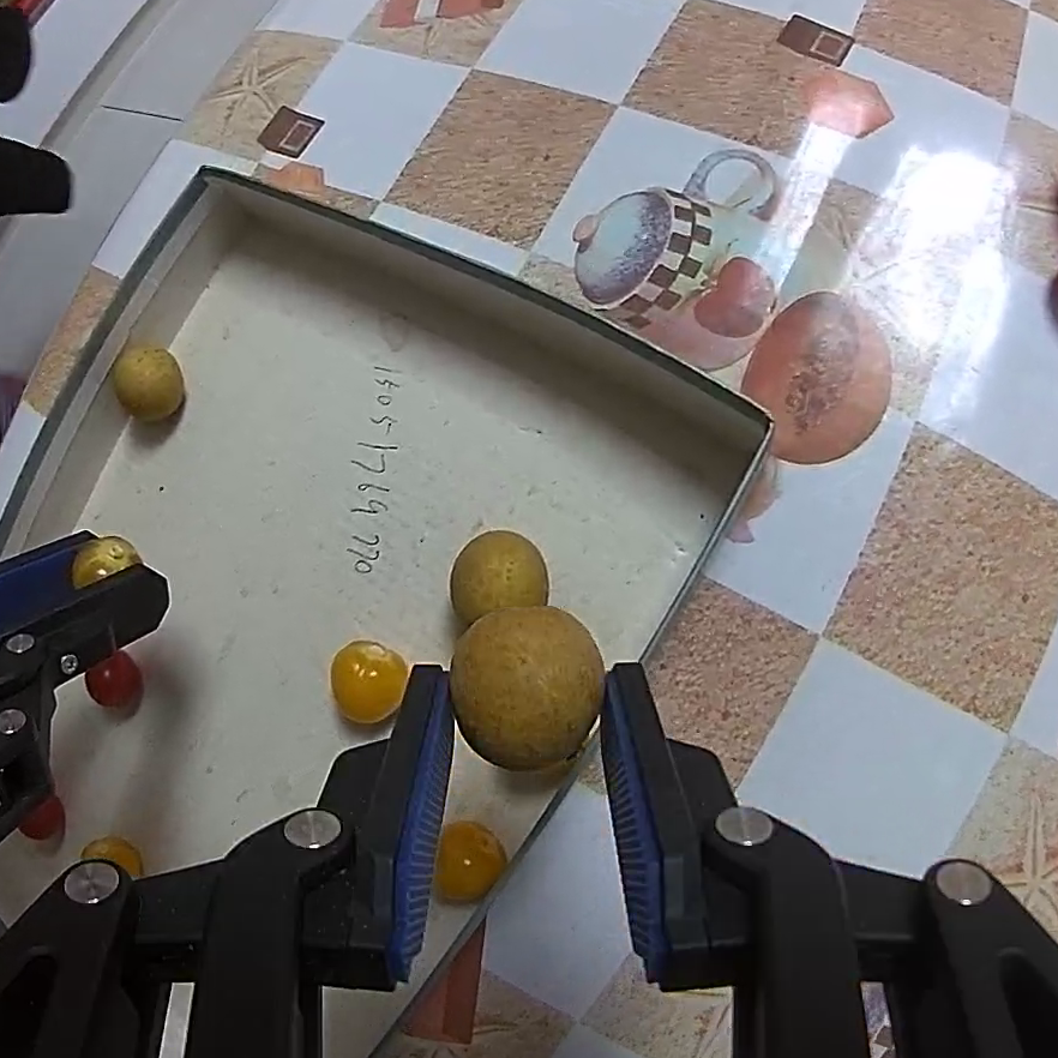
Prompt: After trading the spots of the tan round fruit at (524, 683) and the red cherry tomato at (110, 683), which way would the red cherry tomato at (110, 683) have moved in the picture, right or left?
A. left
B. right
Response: B

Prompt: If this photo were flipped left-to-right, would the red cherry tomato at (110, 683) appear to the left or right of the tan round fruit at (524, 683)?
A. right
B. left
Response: A

